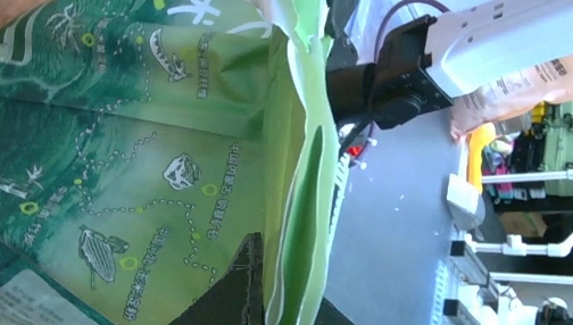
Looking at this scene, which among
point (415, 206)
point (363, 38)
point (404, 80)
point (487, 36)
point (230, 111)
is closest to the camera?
point (230, 111)

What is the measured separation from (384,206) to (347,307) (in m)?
0.16

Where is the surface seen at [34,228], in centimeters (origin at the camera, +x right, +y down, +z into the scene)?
(-8.3, 2.2, 15.8)

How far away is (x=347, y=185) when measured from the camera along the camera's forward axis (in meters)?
0.60

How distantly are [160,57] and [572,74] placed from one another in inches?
30.41

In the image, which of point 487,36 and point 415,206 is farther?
point 415,206

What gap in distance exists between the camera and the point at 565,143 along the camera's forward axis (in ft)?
10.38

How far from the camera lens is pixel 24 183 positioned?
167 mm

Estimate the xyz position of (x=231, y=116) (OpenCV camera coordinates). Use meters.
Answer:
(-0.019, -0.016, 0.168)

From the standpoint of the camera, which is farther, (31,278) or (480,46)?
(480,46)

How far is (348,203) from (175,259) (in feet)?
1.52

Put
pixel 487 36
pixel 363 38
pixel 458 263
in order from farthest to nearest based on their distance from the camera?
pixel 458 263 > pixel 363 38 > pixel 487 36

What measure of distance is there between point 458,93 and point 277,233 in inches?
16.13

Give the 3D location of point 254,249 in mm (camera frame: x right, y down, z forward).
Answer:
(-8, 22, 124)

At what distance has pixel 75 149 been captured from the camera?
172 millimetres

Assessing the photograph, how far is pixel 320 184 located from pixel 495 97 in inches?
33.34

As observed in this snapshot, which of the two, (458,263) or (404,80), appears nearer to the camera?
(404,80)

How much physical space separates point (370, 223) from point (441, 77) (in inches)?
9.80

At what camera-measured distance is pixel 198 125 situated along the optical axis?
0.17 meters

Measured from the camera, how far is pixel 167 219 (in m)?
0.16

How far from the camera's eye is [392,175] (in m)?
0.71

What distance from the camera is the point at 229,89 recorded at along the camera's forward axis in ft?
0.56

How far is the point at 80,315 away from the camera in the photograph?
156 millimetres
